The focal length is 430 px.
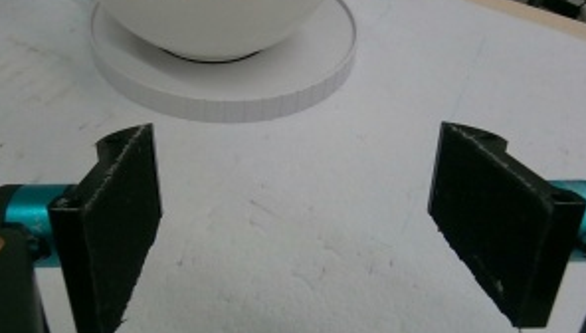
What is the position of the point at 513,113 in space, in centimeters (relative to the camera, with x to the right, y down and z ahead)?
(12.7, -3.0, 25.9)

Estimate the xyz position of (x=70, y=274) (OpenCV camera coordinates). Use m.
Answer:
(-0.040, 0.019, 0.074)

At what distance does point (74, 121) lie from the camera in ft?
0.695

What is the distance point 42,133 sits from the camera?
204 millimetres

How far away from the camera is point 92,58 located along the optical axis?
24.8 cm

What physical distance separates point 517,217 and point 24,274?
3.32 inches

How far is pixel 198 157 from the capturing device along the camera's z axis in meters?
0.207

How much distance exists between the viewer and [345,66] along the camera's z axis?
254mm

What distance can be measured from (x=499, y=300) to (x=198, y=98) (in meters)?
0.168

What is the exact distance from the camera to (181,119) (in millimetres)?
223

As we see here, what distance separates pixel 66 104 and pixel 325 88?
0.460 feet

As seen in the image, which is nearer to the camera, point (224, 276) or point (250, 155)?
point (224, 276)

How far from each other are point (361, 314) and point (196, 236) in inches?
2.85

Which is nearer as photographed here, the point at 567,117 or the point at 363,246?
the point at 363,246

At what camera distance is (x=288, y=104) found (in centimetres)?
23.1

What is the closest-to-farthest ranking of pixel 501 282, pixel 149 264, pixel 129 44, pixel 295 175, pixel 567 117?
pixel 501 282 < pixel 149 264 < pixel 295 175 < pixel 129 44 < pixel 567 117

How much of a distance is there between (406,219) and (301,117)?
78 millimetres

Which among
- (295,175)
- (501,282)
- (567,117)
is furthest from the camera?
(567,117)

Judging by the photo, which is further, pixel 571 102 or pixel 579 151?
pixel 571 102

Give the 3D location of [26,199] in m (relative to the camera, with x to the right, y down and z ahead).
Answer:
(-0.051, 0.006, 0.078)

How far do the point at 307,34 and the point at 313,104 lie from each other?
52 mm

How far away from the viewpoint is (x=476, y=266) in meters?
0.095

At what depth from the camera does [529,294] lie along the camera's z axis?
0.081m
